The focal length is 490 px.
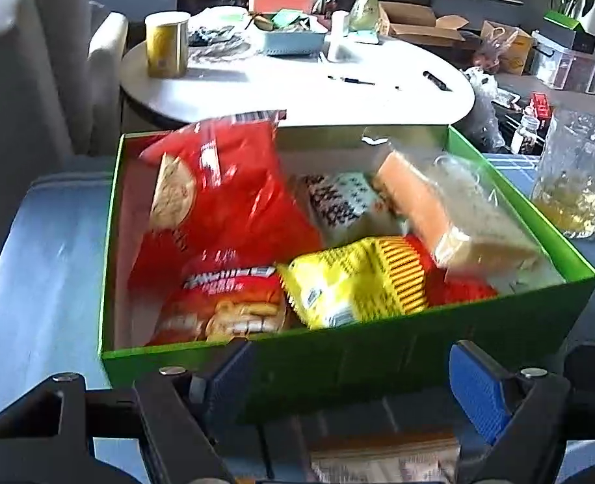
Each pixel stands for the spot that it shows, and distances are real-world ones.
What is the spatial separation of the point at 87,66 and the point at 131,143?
32.2 centimetres

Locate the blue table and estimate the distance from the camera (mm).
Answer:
[44,268], 323 mm

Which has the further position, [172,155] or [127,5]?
[127,5]

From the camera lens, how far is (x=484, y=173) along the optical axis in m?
0.342

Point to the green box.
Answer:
(350, 360)

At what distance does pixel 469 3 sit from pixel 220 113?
90.19 inches

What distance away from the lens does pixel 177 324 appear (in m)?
0.264

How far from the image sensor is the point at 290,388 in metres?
0.234

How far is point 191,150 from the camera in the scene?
0.304m

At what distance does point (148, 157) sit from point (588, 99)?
294.5 cm

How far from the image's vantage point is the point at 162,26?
82.4 cm

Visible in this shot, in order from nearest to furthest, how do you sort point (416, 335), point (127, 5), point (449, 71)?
point (416, 335), point (449, 71), point (127, 5)

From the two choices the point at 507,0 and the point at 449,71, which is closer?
the point at 449,71

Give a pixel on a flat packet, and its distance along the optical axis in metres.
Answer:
(382, 457), 0.219 metres

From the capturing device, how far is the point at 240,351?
12.8 centimetres

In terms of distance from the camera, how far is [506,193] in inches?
13.33

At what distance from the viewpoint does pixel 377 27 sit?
1.224 meters

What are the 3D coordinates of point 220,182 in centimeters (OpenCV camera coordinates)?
(-4.8, -3.6, 29.7)

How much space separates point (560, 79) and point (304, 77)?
2212 mm

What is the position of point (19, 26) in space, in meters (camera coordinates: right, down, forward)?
(-0.250, -0.185, 0.349)
